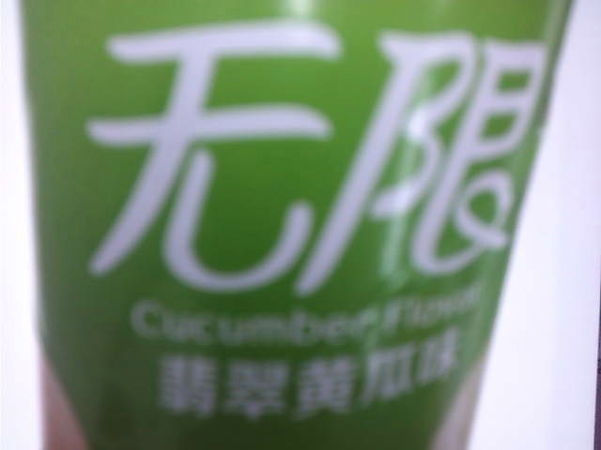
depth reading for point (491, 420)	9 inches
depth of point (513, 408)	9 inches
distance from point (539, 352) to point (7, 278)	12 inches
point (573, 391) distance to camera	9 inches
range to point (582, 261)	9 inches
